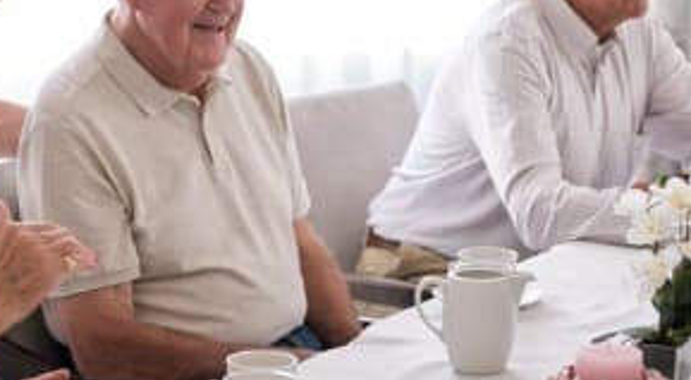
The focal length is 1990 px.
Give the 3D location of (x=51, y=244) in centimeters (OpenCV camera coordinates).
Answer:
(-34, 6, 231)

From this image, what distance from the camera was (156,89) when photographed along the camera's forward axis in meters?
3.01

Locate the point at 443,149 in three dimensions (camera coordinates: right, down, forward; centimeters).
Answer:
(19, -8, 387)

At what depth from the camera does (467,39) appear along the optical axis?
12.4ft

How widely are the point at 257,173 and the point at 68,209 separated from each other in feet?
1.24

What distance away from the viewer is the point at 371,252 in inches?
150

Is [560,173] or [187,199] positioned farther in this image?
[560,173]

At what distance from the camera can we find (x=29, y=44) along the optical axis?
4.21 meters

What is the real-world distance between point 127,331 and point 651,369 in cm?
81

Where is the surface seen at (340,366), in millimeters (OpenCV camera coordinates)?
(-6, 230, 2573)

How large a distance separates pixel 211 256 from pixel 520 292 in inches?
20.4

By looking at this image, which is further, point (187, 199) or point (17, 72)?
point (17, 72)

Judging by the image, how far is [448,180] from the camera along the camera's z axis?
386 centimetres

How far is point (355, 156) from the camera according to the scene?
3902 mm

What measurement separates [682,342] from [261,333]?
0.82m

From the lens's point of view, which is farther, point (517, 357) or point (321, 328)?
point (321, 328)

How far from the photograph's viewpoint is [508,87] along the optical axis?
366cm

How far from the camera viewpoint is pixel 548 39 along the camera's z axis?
12.4ft

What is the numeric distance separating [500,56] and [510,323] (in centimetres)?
124

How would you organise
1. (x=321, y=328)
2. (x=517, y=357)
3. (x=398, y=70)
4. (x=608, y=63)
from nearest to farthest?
(x=517, y=357)
(x=321, y=328)
(x=608, y=63)
(x=398, y=70)

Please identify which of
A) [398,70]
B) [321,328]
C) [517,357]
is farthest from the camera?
[398,70]

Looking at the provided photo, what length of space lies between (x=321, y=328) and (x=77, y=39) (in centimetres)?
128

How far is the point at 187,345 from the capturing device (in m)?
2.89
